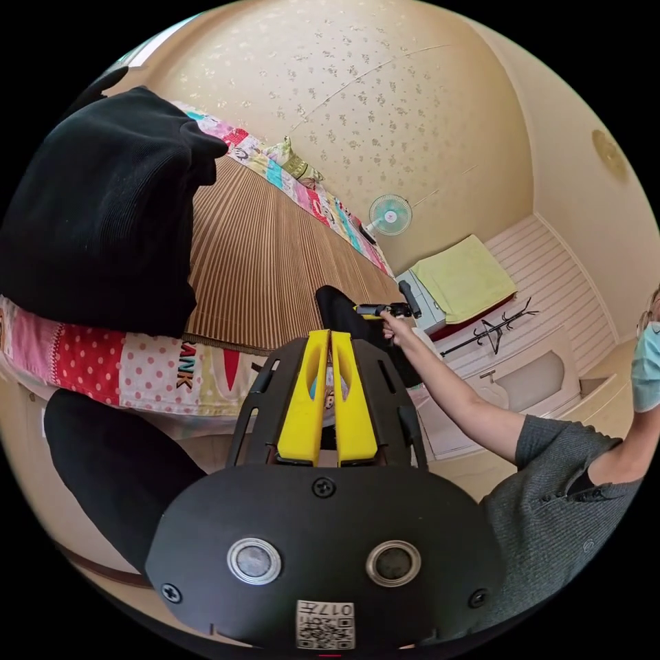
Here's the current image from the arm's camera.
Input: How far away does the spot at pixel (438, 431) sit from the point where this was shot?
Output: about 255.5 cm
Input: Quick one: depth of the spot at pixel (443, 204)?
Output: about 190.6 cm
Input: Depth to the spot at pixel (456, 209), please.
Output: about 196.1 cm
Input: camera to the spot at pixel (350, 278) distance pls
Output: about 97.5 cm
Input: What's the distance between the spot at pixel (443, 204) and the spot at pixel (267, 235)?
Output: about 250.5 cm
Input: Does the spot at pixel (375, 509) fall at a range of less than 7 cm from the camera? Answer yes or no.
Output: yes
